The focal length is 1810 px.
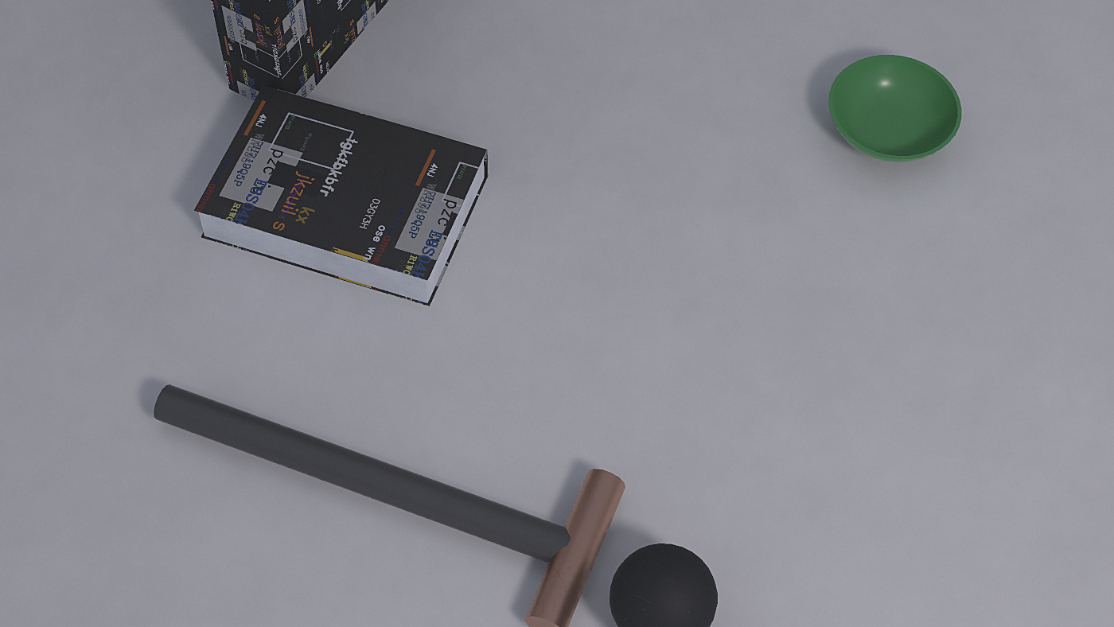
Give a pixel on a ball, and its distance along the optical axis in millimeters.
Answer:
(663, 589), 1086 millimeters

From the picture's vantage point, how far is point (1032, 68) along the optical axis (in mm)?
1393

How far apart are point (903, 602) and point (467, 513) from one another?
284 mm

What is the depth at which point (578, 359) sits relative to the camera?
49.07 inches

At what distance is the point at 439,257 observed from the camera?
49.68 inches

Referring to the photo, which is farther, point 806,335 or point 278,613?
point 806,335

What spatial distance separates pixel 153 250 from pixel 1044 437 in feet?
2.073

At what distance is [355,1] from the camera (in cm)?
136.2

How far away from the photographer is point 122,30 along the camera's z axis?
1.395 m

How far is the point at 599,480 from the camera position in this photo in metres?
1.168

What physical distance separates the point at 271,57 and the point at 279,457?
11.89 inches

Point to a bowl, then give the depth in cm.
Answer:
(894, 108), 136.4 cm

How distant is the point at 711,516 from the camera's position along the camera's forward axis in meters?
1.185

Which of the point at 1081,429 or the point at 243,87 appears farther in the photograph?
the point at 243,87

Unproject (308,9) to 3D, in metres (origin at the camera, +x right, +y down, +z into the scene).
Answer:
(-0.179, -0.218, 1.300)

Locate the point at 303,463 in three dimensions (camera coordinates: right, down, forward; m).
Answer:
(-0.165, 0.097, 1.177)

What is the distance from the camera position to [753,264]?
1291 millimetres

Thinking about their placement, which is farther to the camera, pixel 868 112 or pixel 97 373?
pixel 868 112

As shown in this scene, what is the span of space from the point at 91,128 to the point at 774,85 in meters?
0.514
